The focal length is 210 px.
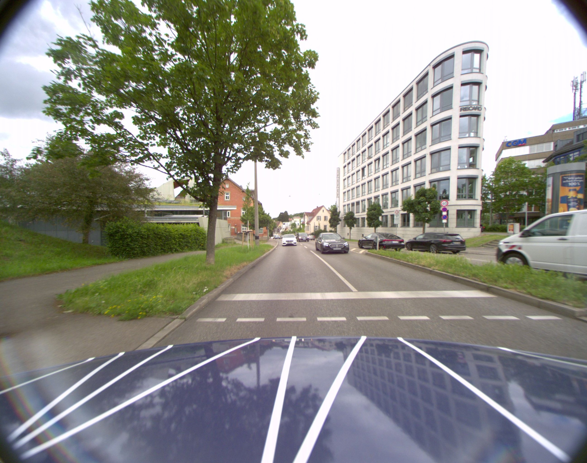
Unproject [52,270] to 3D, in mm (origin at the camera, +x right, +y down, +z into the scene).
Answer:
(-8442, 1298, 7185)

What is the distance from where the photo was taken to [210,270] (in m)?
7.74

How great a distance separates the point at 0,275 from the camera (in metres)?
6.18

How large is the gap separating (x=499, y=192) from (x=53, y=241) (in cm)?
1612

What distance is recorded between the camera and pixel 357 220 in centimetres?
4351

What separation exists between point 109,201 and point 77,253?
9.82 ft

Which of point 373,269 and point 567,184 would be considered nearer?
point 567,184

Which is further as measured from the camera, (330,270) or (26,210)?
(26,210)

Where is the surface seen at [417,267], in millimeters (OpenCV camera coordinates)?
(4721, 1312, 7942)

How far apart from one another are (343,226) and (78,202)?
51107mm

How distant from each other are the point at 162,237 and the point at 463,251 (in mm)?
18031

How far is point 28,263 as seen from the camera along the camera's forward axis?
7695mm

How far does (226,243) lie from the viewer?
25.1 m

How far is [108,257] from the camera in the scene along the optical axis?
399 inches

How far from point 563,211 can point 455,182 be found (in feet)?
91.0

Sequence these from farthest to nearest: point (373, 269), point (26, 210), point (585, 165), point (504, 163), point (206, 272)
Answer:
point (504, 163)
point (26, 210)
point (373, 269)
point (206, 272)
point (585, 165)

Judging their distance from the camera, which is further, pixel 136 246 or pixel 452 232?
pixel 452 232

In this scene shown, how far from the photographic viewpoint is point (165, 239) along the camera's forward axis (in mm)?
12972

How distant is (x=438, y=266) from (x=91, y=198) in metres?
15.1

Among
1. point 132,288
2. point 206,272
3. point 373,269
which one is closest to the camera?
point 132,288

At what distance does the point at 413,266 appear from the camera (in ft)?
26.9

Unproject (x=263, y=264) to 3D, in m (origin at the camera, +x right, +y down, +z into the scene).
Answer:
(-1.63, 1.60, 10.75)

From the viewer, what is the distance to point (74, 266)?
807cm
